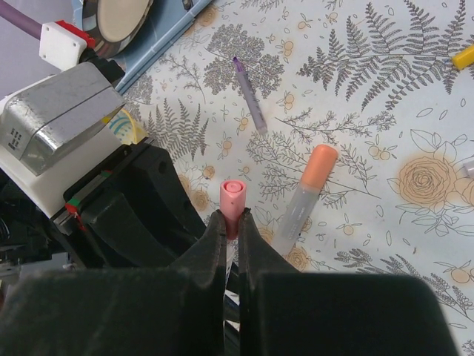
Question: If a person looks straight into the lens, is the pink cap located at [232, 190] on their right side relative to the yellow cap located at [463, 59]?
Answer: yes

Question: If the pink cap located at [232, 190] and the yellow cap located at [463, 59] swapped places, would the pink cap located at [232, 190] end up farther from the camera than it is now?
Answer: yes

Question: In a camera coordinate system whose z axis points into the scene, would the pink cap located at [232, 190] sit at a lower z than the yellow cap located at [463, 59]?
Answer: yes

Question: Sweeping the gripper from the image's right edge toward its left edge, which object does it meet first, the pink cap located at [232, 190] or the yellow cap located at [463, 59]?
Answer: the yellow cap

